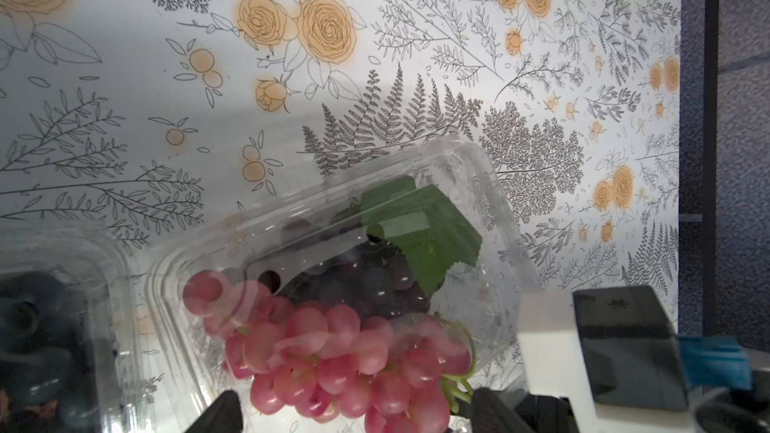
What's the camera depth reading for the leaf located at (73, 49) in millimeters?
147
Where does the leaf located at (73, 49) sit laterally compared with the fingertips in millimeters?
133 to the left
